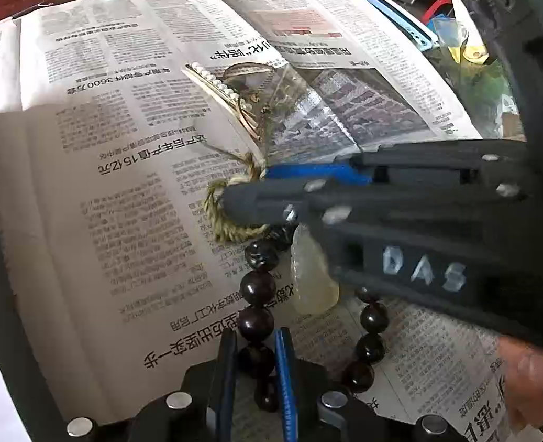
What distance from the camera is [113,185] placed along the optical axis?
0.456ft

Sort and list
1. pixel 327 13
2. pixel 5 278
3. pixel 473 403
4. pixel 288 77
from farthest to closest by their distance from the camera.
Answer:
pixel 327 13
pixel 288 77
pixel 473 403
pixel 5 278

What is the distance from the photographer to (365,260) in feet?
0.240

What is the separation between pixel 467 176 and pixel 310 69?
17.9 centimetres

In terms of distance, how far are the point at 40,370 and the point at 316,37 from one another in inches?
13.41

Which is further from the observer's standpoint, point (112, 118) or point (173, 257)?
point (112, 118)

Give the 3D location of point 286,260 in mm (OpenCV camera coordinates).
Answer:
(7, 18, 147)

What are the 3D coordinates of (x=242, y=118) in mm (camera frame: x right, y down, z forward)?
(-17, -61, 185)

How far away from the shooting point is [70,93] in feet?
0.524

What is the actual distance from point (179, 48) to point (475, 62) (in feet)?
1.031

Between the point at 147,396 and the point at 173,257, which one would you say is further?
the point at 173,257

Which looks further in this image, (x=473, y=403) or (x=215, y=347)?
(x=473, y=403)

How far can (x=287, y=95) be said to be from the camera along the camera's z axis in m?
0.215

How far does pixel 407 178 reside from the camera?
127 millimetres

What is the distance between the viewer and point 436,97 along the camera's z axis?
292 mm

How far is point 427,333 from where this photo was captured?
15.3 cm

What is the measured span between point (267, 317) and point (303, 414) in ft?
0.183

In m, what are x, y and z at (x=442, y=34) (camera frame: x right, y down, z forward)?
(0.221, -0.248, 0.324)

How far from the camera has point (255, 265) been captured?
13.8cm

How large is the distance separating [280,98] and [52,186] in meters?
0.152

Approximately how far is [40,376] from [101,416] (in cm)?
3.0

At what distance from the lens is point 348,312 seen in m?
0.147

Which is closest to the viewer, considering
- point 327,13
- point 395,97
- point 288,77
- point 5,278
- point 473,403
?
point 5,278
